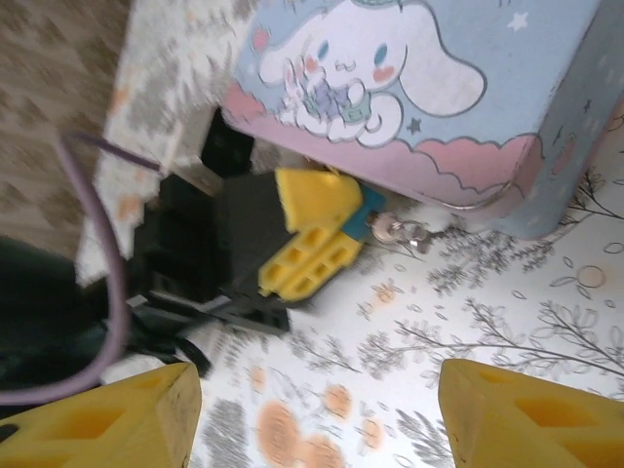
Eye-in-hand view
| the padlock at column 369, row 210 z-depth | 17.7 cm |
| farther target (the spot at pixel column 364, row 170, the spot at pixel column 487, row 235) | the spot at pixel column 487, row 235 |
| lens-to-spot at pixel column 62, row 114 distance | 65.1 cm |
